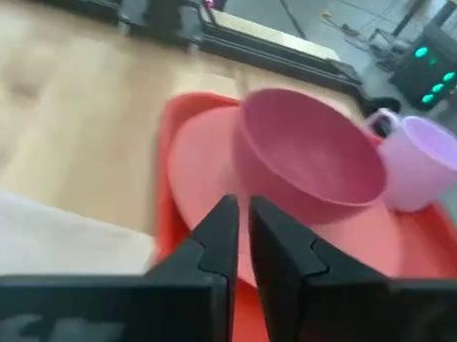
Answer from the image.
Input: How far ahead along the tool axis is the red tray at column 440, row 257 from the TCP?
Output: Roughly 20.9 cm.
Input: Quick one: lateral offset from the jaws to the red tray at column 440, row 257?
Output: I'd say 25.1 cm to the right.
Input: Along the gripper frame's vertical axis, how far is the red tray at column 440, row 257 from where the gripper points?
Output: Move the gripper 17.6 cm down.
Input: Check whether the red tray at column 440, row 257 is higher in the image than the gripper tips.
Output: No.
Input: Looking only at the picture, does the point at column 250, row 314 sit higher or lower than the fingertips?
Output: The point at column 250, row 314 is lower in the picture.
